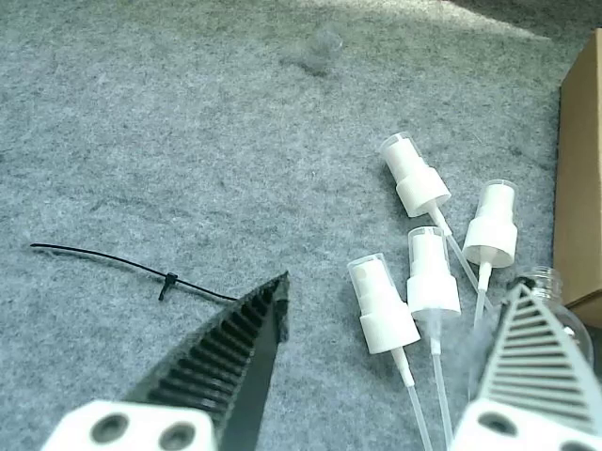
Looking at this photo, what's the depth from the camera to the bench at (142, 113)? The z-distance from the camera to the bench at (142, 113) is 25.4 centimetres.
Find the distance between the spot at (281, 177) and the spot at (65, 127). The direct distance between the spot at (281, 177) and the spot at (65, 127) works out to 13.2 centimetres.
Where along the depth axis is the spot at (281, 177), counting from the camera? The camera is separated from the spot at (281, 177) by 23.5 centimetres.
